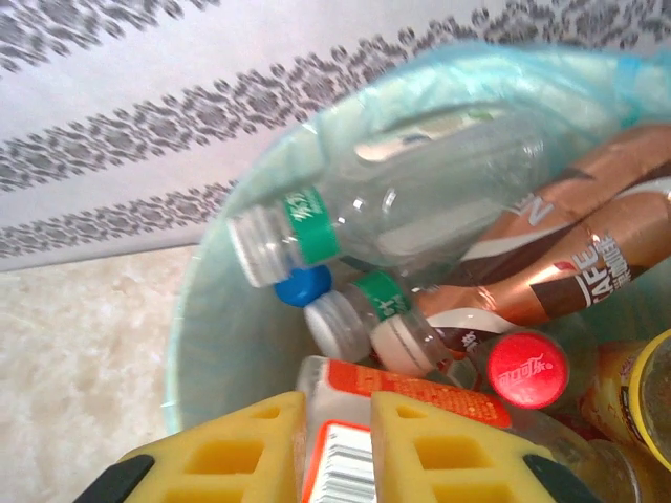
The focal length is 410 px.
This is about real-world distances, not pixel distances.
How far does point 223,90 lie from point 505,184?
0.970 feet

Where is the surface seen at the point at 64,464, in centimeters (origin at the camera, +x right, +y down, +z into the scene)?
(-34.2, 26.3, 51.4)

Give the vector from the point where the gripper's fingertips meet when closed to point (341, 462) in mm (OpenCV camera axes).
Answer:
(1, 39, 54)

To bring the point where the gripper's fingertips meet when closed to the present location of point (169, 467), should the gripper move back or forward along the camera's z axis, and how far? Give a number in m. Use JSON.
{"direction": "back", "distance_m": 0.033}

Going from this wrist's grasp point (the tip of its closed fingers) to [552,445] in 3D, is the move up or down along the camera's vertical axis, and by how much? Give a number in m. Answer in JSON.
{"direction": "down", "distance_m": 0.043}

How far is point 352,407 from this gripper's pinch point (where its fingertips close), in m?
0.065

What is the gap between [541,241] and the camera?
18.2 centimetres

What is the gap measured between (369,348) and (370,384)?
0.051 meters

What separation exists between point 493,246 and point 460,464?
0.133m

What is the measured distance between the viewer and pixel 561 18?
33.1 cm

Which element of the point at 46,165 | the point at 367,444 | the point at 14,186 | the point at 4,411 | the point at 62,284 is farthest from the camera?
the point at 62,284

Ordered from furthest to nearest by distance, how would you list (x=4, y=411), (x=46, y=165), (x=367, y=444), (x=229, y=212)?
(x=4, y=411), (x=46, y=165), (x=229, y=212), (x=367, y=444)

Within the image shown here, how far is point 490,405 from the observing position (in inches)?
6.74

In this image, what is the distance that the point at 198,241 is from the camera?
25.29 inches

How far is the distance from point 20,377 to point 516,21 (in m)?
0.771

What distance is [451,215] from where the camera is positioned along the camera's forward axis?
0.216 metres

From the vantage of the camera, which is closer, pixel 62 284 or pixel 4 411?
pixel 4 411

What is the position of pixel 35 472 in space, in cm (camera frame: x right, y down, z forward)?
(-38.4, 27.6, 52.2)

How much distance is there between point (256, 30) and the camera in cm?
34.7

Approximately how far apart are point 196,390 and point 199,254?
0.064 metres

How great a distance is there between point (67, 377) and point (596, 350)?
645mm

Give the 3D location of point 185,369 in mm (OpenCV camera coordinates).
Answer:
(-67, 50, 182)

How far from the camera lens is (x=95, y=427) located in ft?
1.730

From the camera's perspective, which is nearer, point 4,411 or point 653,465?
point 653,465

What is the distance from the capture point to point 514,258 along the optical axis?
7.17 inches

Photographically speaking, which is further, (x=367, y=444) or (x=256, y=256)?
(x=256, y=256)

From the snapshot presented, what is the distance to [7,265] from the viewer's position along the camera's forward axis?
2.375 ft
